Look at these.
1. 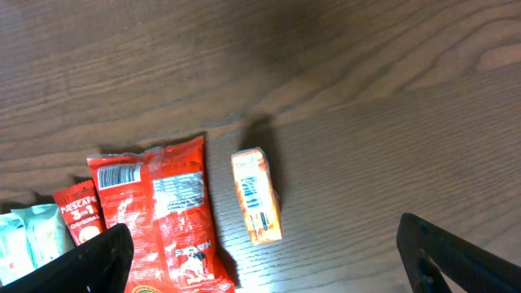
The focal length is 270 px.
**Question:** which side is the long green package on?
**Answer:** Left

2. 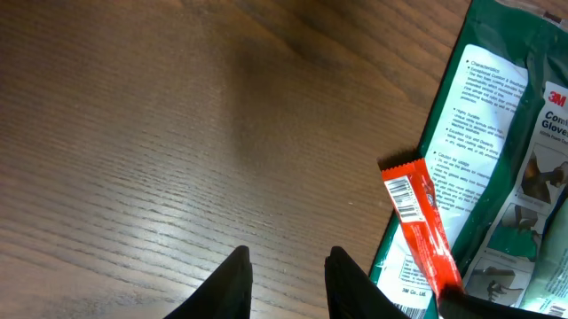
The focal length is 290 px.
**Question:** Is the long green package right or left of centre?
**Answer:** Right

